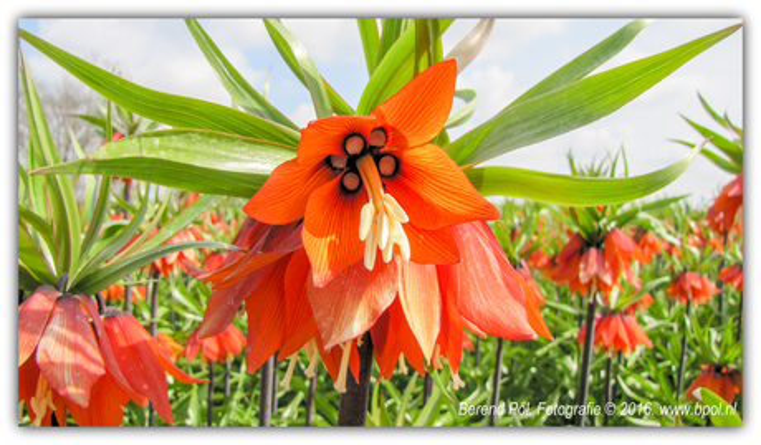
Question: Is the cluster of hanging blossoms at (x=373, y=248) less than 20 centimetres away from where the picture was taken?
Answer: No

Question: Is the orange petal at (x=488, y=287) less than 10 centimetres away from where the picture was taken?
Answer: No

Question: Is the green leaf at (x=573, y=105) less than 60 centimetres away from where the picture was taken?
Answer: Yes

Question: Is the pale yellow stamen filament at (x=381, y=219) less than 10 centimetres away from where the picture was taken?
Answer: No

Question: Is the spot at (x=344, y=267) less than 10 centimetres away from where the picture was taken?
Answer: No

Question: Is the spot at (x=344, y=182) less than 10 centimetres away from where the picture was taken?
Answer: No

